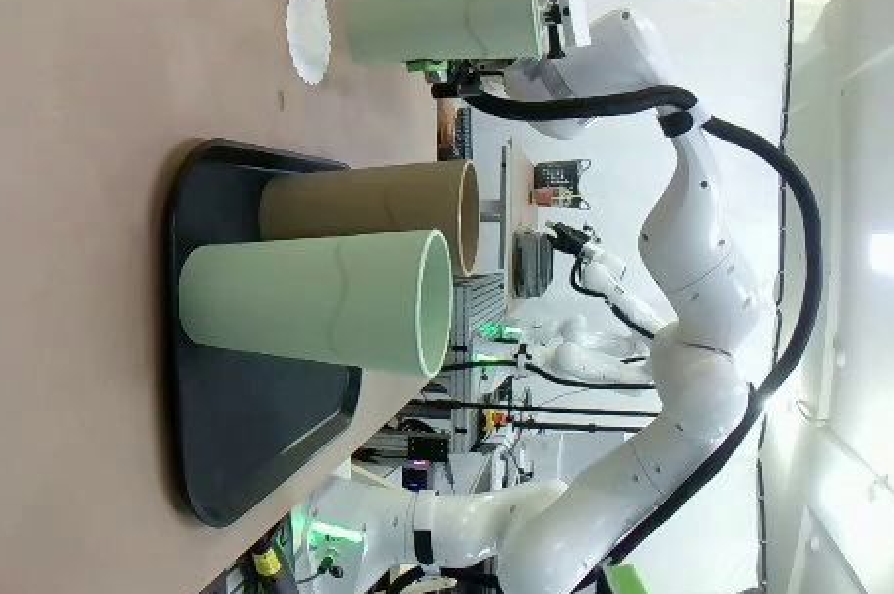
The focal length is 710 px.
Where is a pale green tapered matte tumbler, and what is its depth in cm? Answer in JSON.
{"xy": [363, 301], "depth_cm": 37.0}
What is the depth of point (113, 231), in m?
0.356
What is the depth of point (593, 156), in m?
3.106
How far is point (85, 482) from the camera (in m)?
0.343
